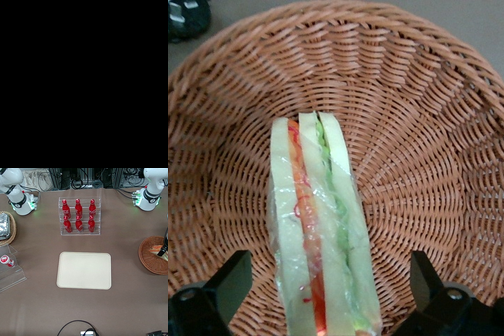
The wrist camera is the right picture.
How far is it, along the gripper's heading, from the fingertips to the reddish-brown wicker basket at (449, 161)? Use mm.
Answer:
72
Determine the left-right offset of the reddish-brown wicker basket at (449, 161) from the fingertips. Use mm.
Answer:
93 to the right
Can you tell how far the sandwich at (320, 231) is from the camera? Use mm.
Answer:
143
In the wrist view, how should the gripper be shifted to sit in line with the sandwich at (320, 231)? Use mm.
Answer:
5 to the left, 24 up
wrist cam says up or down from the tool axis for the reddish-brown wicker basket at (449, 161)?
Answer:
up
